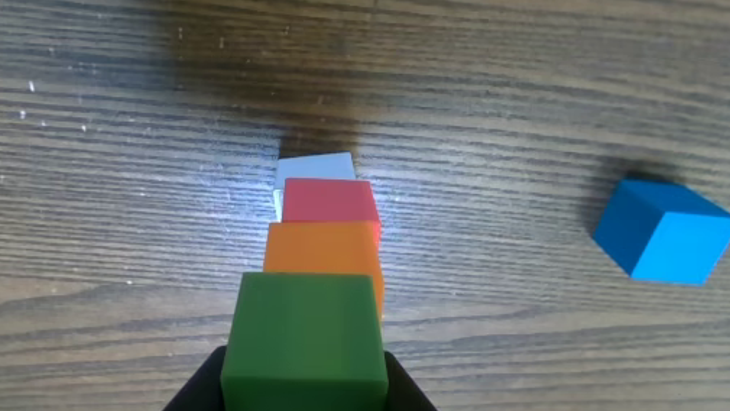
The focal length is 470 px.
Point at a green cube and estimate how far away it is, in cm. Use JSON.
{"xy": [304, 356], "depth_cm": 8.0}
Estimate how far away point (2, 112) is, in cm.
16.2
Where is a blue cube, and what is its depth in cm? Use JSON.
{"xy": [665, 229], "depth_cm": 15.1}
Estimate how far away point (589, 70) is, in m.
0.153
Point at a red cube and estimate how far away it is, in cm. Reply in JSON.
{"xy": [328, 198], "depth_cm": 13.0}
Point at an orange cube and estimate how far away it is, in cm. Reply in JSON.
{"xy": [325, 248], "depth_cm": 11.3}
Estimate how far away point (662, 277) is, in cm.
15.9
